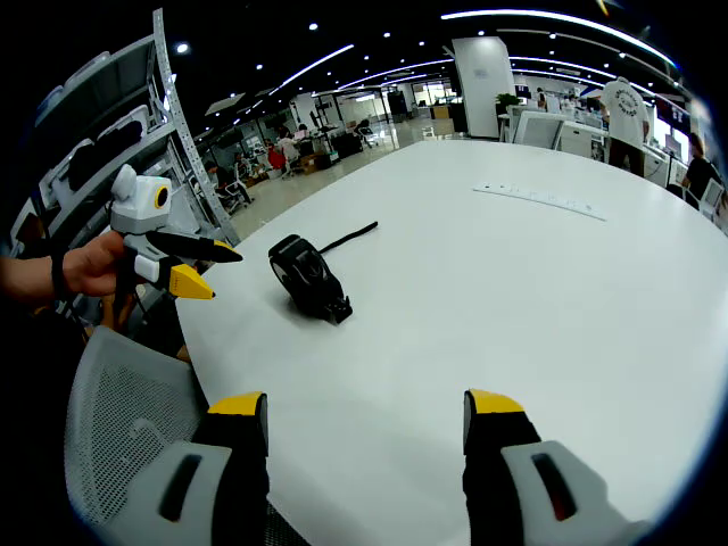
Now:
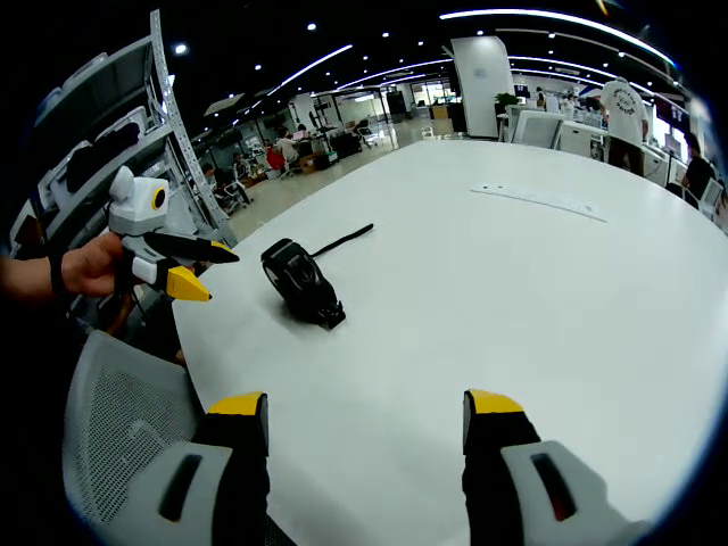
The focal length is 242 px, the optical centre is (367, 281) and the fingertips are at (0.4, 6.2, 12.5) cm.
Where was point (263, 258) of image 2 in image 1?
[270, 254]
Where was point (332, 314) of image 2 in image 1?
[339, 309]
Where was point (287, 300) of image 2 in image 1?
[293, 296]
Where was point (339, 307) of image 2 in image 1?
[346, 302]
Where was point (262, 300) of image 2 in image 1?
[268, 297]
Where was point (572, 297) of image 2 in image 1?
[572, 293]
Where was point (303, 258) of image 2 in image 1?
[311, 254]
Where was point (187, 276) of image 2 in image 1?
[190, 274]
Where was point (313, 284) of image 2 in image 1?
[320, 279]
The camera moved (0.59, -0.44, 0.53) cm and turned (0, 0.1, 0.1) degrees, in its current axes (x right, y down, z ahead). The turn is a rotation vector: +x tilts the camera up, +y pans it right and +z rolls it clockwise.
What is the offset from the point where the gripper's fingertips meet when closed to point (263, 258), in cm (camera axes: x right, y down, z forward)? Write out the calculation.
Match in image 1: (270, 254)
Lens distortion: small
Without the rotation = (270, 254) rotated by (0, -0.1, -0.1) degrees = (269, 254)
Shift in x = 269 - 263 = 6 px, too small to triangulate
Depth: about 26.3 cm
Right of the camera: about -12.2 cm
Down from the camera: about -2.6 cm
From the fingertips = (right, down, depth) - fingertips = (-12.2, -2.6, 26.3) - (0.4, 6.2, 12.5) = (-12.6, -8.8, 13.8) cm
Between the fingers? no
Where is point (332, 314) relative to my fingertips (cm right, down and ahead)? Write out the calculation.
Match in image 1: (339, 309)
Lens distortion: small
Without the rotation = (339, 309) rotated by (0, -0.1, -0.1) degrees = (339, 309)
Shift in x = 339 - 332 = 7 px, too small to triangulate
Depth: about 26.3 cm
Right of the camera = (x - centre x) * depth / focal length = (332 - 367) * 26.3 / 242 = -3.8 cm
Down from the camera = (y - centre y) * depth / focal length = (314 - 281) * 26.3 / 242 = 3.6 cm
From the fingertips = (right, down, depth) - fingertips = (-3.8, 3.6, 26.3) - (0.4, 6.2, 12.5) = (-4.2, -2.6, 13.8) cm
Between the fingers? no
